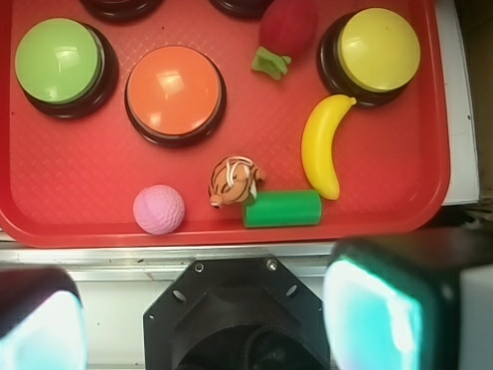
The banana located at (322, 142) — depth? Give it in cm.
27.0 centimetres.
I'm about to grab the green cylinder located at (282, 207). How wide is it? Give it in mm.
30 millimetres.
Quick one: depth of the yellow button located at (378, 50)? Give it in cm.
25.6 centimetres.
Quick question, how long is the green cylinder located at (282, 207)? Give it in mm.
62 millimetres.
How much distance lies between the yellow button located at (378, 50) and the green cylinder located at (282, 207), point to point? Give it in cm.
14.8 centimetres.
